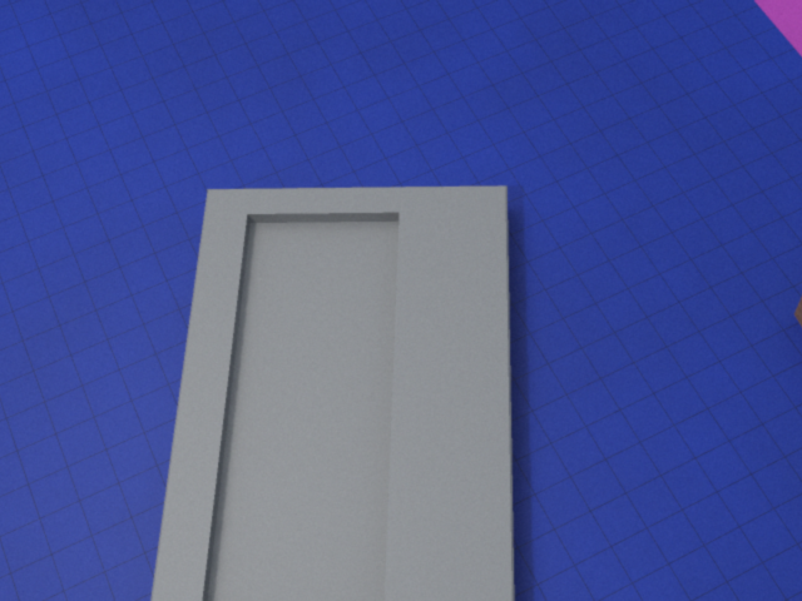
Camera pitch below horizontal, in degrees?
roughly 60 degrees
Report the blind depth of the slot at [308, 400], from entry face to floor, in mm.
roughly 4 mm
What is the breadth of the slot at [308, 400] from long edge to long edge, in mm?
roughly 39 mm
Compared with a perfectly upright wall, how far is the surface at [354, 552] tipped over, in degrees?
roughly 90 degrees
